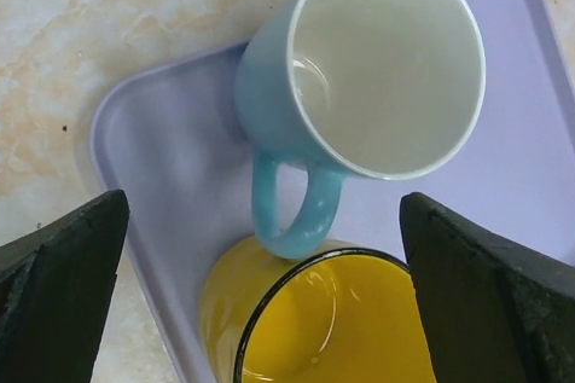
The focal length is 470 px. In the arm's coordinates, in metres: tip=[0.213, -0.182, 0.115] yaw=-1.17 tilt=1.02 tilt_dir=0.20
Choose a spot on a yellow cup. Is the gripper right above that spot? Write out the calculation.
Yellow cup: pixel (315, 342)
Where the gripper would land: (207, 204)
Offset right in the picture: about 0.056 m
Offset up in the picture: about -0.072 m
Picture right, in the arm's axes = (cos(yaw), sin(yaw)) = (cos(-1.17), sin(-1.17)) = (0.390, -0.921)
Picture up, in the arm's axes = (-sin(yaw), cos(yaw)) = (0.921, 0.390)
Move = offset right * picture right + offset up * picture up = 0.056 * (0.390, -0.921) + (-0.072) * (0.921, 0.390) = (-0.044, -0.080) m
Goal = tip + move = (0.213, -0.182) + (-0.044, -0.080) = (0.169, -0.262) m
Distance to move = sqrt((-0.044)^2 + (-0.080)^2) = 0.091 m
Lined up (within 0.02 m)? 0.091 >= 0.02, so no
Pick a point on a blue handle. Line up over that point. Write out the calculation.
Blue handle: pixel (309, 227)
Where the gripper would land: (207, 204)
Offset right in the picture: about 0.019 m
Offset up in the picture: about -0.008 m
Picture right, in the arm's axes = (cos(yaw), sin(yaw)) = (cos(-1.17), sin(-1.17)) = (0.390, -0.921)
Picture up, in the arm's axes = (-sin(yaw), cos(yaw)) = (0.921, 0.390)
Move = offset right * picture right + offset up * picture up = 0.019 * (0.390, -0.921) + (-0.008) * (0.921, 0.390) = (0.000, -0.021) m
Goal = tip + move = (0.213, -0.182) + (0.000, -0.021) = (0.213, -0.203) m
Distance to move = sqrt(0.000^2 + (-0.021)^2) = 0.021 m
Lined up already (within 0.02 m)? 0.021 >= 0.02, so no
